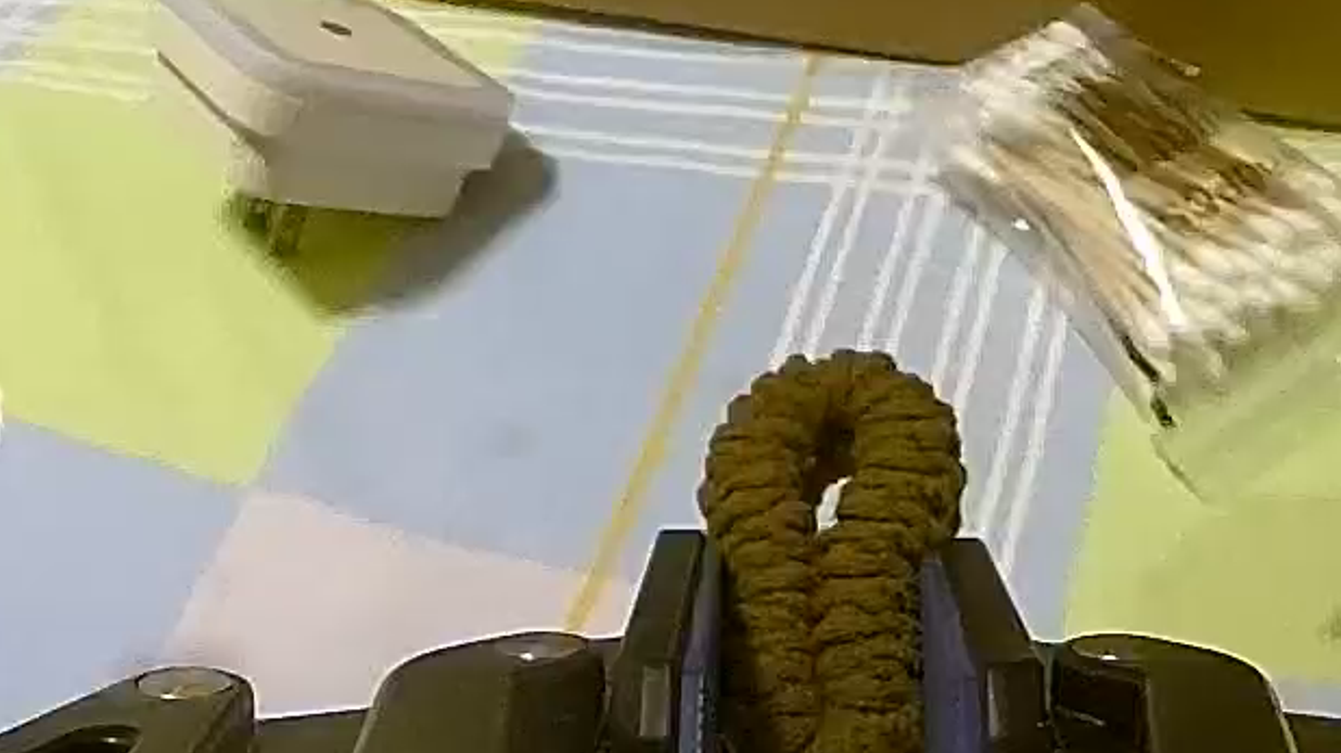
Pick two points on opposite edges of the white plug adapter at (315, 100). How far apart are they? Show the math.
Physical span ~ 6.8 cm
Edge pixels: (170, 71), (508, 139)
Span in pixels = sqrt((508 - 170)**2 + (139 - 71)**2) = 345 px
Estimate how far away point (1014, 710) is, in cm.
9.4
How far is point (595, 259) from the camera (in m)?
0.314
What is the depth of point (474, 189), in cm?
33.5
